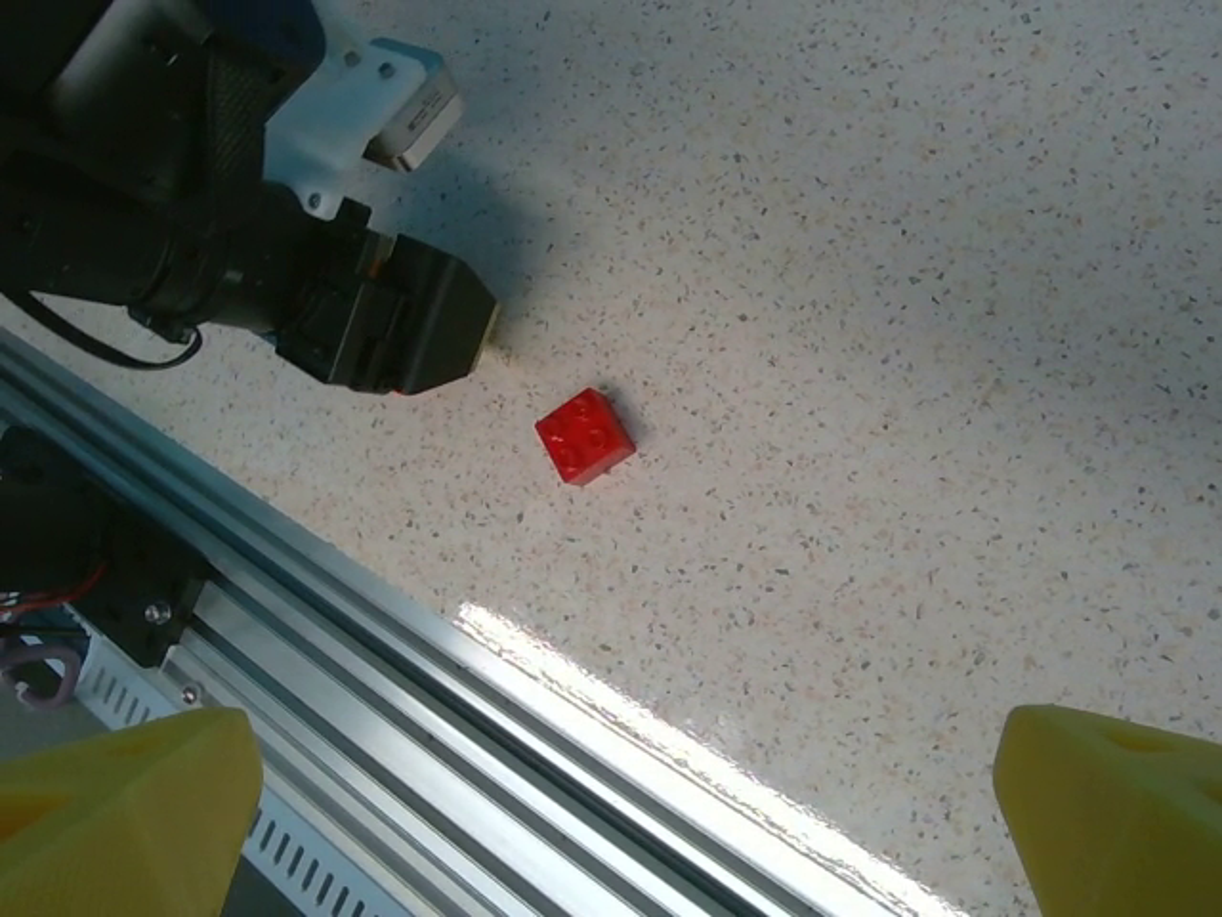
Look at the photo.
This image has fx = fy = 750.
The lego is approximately 3.4 cm in width.
